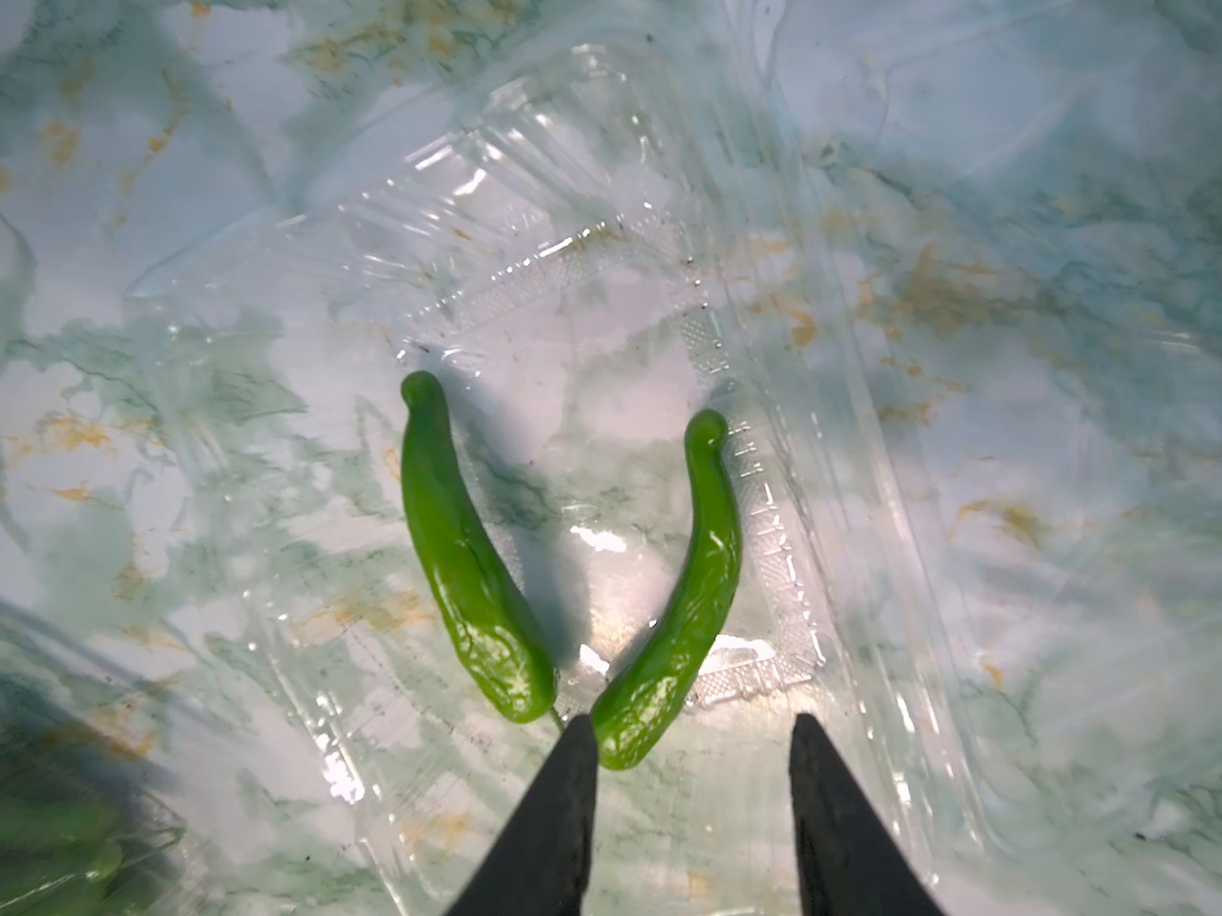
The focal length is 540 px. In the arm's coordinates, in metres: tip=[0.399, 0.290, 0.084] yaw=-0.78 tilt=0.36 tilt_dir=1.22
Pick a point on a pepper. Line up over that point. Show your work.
Pepper: pixel (688, 585)
Spot straight below the gripper: (708, 599)
Error right in the picture ≈ -0.006 m
Error up in the picture ≈ 0.003 m
Picture right, in the arm's axes = (cos(yaw), sin(yaw)) = (cos(-0.78), sin(-0.78)) = (0.711, -0.703)
Picture up, in the arm's axes = (-sin(yaw), cos(yaw)) = (0.703, 0.711)
Move = error right × picture right + error up × picture up = -0.006 × (0.711, -0.703) + 0.003 × (0.703, 0.711) = (-0.002, 0.006) m
New position = tip + move = (0.399, 0.290) + (-0.002, 0.006) = (0.397, 0.296) m
Length of the move = √((-0.002)² + 0.006²) = 0.006 m
Lined up to begin with (within 0.02 m)? 0.006 < 0.02, so yes
